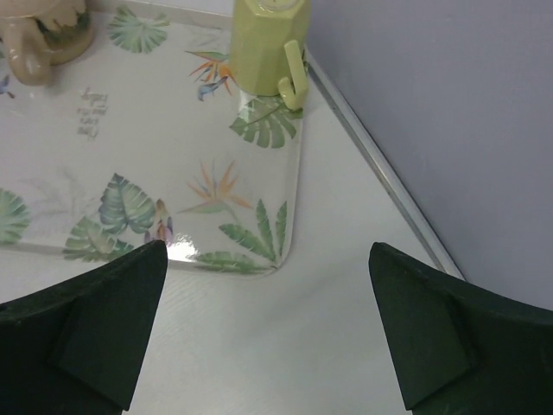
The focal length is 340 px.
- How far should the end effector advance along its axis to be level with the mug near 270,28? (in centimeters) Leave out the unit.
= 23.7
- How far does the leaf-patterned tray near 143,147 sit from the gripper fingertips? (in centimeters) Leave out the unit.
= 27.2
